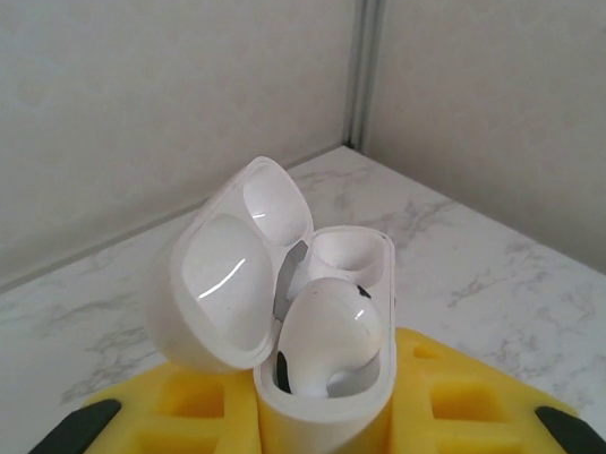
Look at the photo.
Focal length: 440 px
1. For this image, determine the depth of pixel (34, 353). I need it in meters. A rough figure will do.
The depth of pixel (34, 353) is 0.42 m.
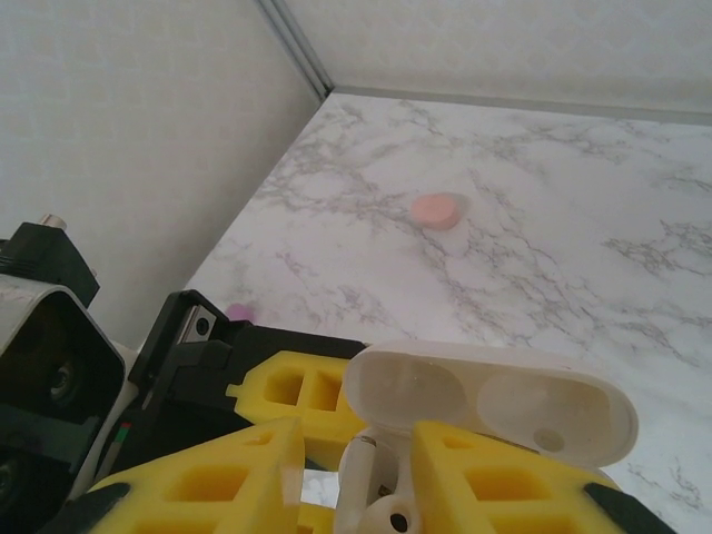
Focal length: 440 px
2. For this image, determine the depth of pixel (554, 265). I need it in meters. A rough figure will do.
The depth of pixel (554, 265) is 0.46 m.
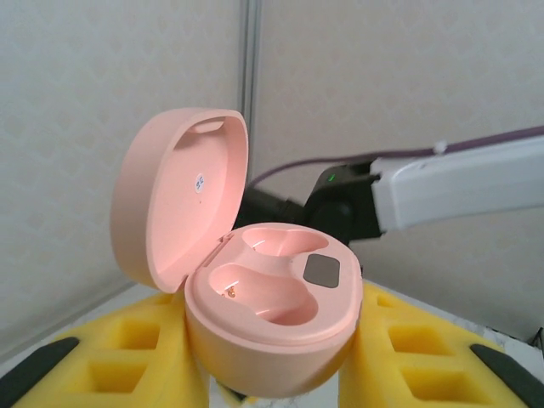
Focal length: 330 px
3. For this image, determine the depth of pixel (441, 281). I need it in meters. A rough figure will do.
The depth of pixel (441, 281) is 0.72 m.
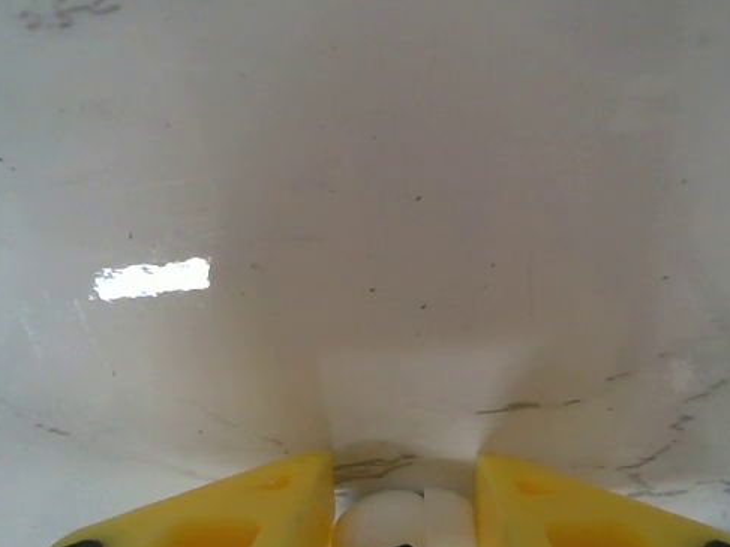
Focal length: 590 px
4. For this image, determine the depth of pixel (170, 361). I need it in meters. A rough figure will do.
The depth of pixel (170, 361) is 0.08 m.
